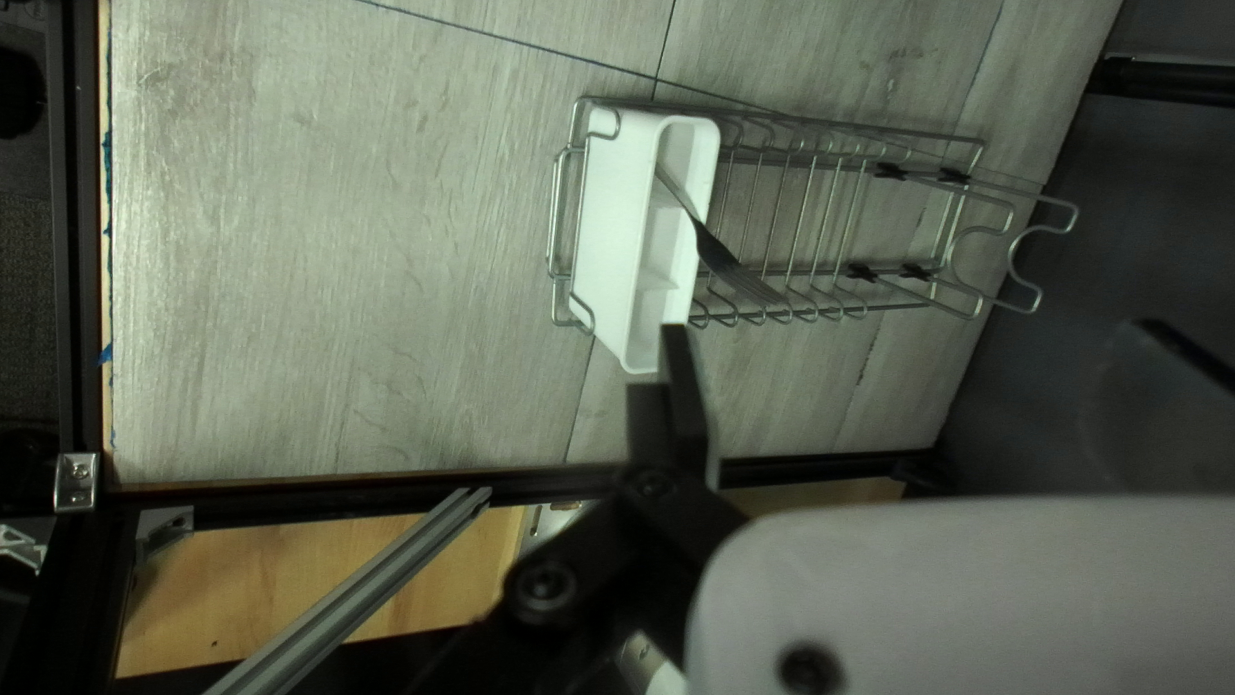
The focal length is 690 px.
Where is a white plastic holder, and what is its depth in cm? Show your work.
Pixel: (637, 254)
Endpoints: (630, 372), (655, 113)
Apparent span = sqrt((655 - 630)**2 + (372 - 113)**2) = 260 px
Actual span ~ 15.2 cm
Distance from the camera = focal length * actual span / apparent span = 690 * 15.2 / 260 = 40.3 cm
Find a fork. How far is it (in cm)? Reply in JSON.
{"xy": [718, 257], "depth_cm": 40.2}
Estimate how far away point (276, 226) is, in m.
0.410
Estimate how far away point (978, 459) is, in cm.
78.0
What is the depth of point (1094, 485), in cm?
69.2
